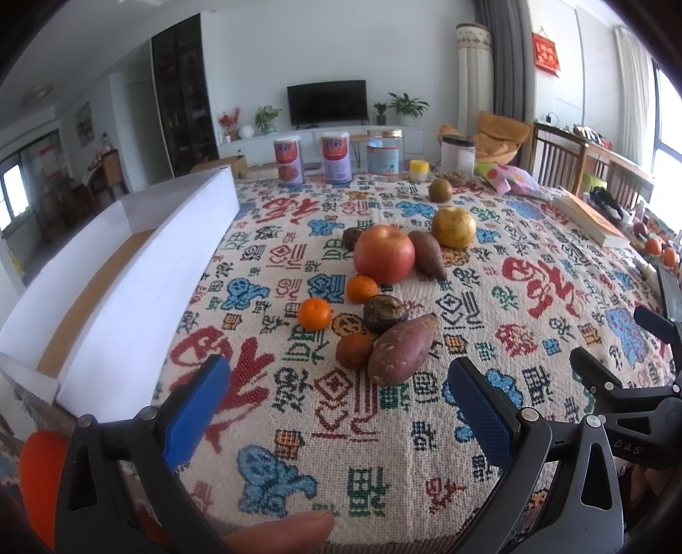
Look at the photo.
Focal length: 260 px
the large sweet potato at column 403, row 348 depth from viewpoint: 7 inches.
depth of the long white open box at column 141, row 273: 8 inches.
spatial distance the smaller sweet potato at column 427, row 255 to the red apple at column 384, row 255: 2 inches.
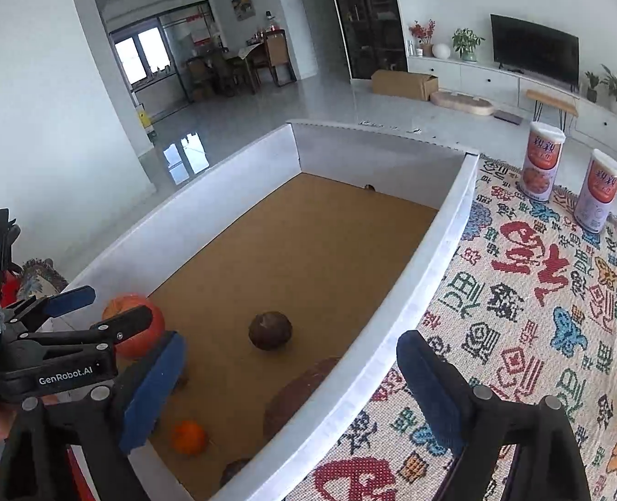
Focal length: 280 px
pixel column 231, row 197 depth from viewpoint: 15 inches.
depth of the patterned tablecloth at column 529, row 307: 9 inches.
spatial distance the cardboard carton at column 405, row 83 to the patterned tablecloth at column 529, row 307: 104 inches.
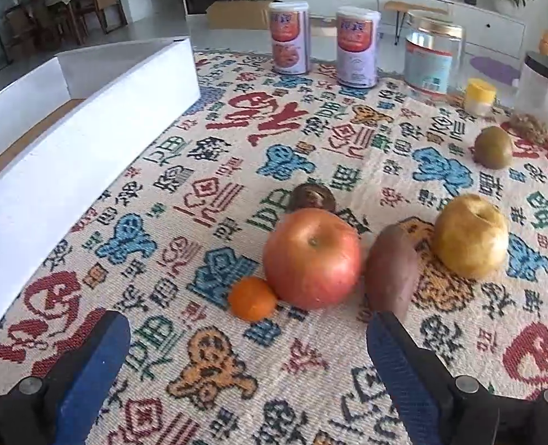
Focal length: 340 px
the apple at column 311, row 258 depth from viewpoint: 8 inches.
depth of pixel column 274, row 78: 20 inches.
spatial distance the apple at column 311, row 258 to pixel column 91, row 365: 6 inches.
